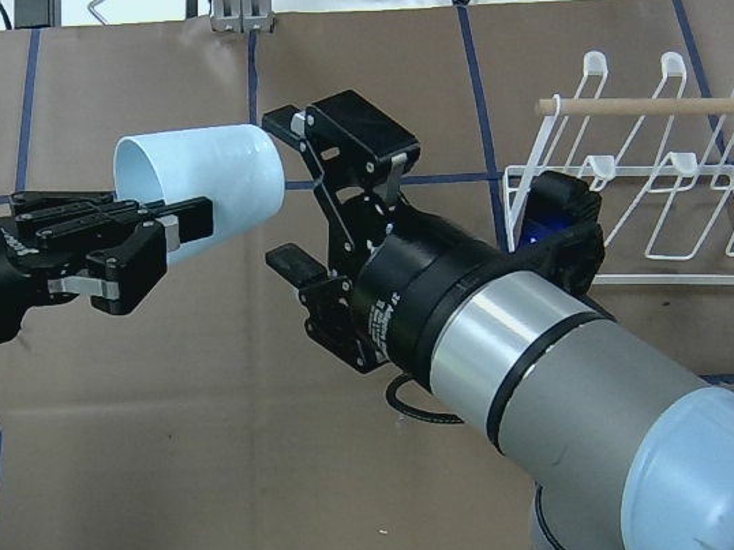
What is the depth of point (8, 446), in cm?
87.5
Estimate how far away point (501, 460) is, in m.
0.84
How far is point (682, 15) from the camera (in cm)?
104.5
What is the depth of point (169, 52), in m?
1.07
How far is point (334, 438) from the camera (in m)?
0.86
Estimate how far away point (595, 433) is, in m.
0.38
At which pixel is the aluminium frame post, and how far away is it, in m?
(240, 2), 1.032 m
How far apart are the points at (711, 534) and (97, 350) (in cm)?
65.2
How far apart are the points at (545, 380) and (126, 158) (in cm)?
29.7
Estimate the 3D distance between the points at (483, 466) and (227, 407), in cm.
23.7
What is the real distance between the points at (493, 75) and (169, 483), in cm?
56.9
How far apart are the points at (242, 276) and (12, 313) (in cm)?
50.1
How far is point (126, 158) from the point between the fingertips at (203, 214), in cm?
7.0
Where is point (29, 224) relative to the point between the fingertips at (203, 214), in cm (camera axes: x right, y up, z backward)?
-8.8, -1.5, 5.0
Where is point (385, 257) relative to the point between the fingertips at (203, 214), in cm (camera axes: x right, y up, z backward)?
9.1, -3.7, 8.1
